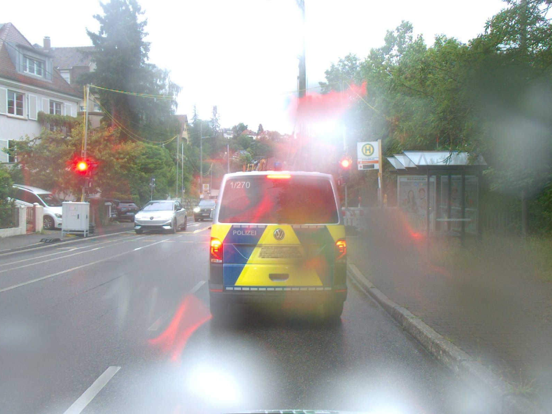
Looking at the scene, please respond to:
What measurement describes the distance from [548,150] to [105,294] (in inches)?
596

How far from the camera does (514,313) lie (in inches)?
288

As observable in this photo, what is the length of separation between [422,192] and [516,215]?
616 cm

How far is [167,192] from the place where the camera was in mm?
44908

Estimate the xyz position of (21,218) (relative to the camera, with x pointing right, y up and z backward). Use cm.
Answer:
(-999, -43, -2168)

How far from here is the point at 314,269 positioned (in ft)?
23.0

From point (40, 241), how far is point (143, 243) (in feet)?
11.5

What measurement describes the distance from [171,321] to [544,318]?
4.71m

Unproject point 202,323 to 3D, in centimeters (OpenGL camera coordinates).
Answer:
(-91, -138, -688)

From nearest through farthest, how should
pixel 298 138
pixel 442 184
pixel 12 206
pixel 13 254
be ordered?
pixel 13 254 → pixel 442 184 → pixel 12 206 → pixel 298 138

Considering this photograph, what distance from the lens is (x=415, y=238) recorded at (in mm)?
21146

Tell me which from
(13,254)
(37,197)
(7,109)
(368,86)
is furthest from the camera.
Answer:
(7,109)

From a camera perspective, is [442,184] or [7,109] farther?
[7,109]

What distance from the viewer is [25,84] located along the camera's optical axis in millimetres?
35447

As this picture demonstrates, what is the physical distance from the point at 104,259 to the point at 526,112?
36.7 feet

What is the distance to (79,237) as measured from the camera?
71.9 ft

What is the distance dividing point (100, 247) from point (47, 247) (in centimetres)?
200

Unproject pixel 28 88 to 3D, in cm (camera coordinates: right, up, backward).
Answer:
(-1616, 735, -3603)

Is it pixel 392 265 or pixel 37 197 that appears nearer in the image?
pixel 392 265

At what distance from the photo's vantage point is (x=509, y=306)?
7840 millimetres

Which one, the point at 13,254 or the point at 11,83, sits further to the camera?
the point at 11,83

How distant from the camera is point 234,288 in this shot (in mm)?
7006

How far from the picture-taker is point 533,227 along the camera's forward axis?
19.9 metres
